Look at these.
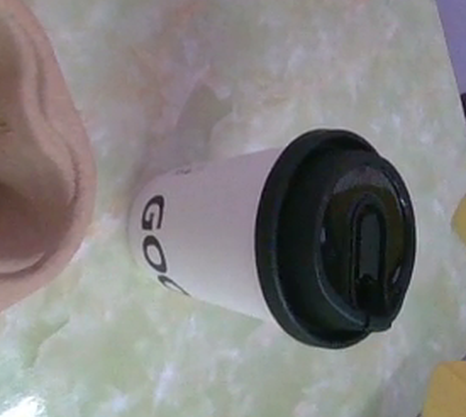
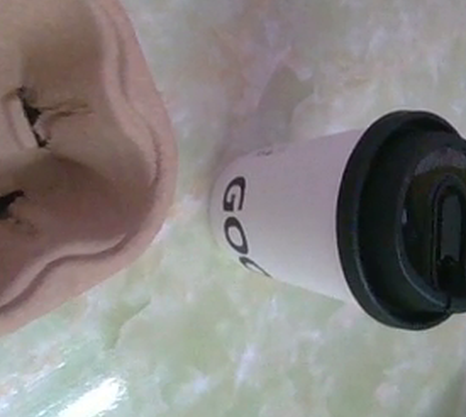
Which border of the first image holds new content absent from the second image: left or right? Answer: Right
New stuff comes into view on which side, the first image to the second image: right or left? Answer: Left
